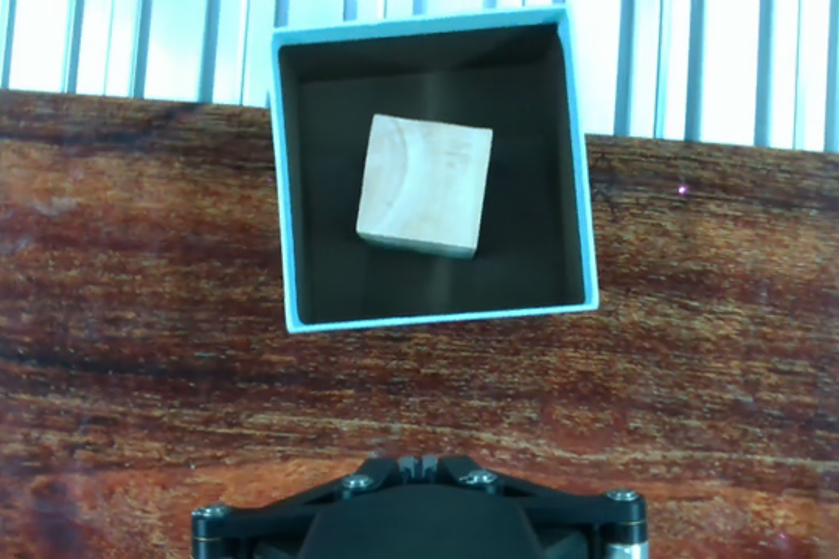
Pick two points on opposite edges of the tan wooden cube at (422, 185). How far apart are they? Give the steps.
True span ≈ 6.0 cm
Opposite edges: (362, 177), (484, 194)
Apparent span = sqrt((484 - 362)^2 + (194 - 177)^2) = 123 px
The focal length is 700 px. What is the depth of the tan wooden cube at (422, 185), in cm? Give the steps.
Depth = focal length * true span / apparent span = 700 * 6.0 / 123 = 34.1 cm
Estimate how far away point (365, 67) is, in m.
0.389
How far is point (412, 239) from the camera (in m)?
0.341
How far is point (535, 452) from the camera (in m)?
0.397
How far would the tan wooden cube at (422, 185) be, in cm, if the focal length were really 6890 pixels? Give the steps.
Depth = focal length * true span / apparent span = 6890 * 6.0 / 123 = 336.1 cm
